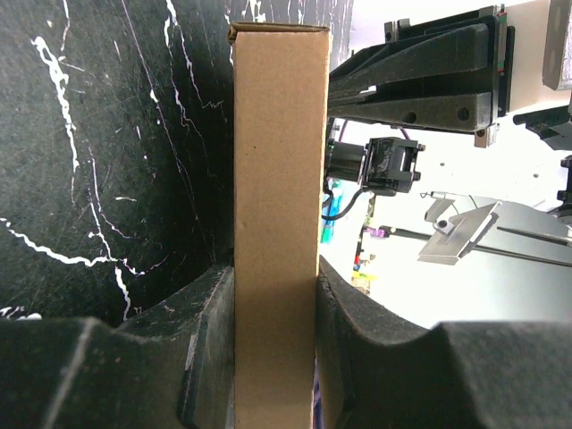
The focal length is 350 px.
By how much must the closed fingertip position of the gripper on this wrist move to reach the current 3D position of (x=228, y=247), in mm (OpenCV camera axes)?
(-27, -2, 51)

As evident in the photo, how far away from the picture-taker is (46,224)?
0.250 feet

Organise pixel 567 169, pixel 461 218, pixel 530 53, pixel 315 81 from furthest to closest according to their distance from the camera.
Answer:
1. pixel 461 218
2. pixel 567 169
3. pixel 530 53
4. pixel 315 81

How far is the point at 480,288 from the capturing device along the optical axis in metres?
3.57

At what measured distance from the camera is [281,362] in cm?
12.5

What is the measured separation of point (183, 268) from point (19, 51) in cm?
10.0

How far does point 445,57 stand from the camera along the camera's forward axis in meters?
0.20

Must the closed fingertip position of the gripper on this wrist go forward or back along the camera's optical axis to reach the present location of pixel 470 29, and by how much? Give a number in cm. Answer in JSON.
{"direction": "forward", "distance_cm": 3.6}

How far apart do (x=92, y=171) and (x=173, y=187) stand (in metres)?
0.04

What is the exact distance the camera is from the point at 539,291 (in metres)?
3.68

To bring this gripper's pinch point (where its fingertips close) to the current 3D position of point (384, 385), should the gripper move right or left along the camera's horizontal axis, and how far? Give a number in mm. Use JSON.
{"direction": "right", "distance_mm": 18}

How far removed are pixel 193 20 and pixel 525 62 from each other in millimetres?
182

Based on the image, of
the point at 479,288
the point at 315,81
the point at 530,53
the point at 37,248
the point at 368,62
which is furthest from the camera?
the point at 479,288

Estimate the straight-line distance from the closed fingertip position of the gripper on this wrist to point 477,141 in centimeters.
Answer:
16.4

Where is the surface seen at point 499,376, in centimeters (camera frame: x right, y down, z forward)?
(1.9, 1.4, 3.0)

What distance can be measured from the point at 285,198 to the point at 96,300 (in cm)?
6.2

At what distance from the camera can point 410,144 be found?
1.729ft

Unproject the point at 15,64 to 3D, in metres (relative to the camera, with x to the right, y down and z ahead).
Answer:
(-0.048, -0.028, 0.063)

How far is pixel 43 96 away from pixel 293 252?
79 millimetres

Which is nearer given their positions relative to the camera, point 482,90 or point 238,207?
point 238,207

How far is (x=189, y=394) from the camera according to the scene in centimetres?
6.8

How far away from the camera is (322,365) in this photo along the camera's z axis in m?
0.11

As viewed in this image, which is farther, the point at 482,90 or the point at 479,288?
the point at 479,288

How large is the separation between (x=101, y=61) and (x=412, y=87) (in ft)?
0.69

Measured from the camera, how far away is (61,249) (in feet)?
0.27

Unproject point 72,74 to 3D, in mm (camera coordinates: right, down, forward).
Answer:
(-45, -31, 75)

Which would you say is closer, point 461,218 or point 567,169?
point 567,169
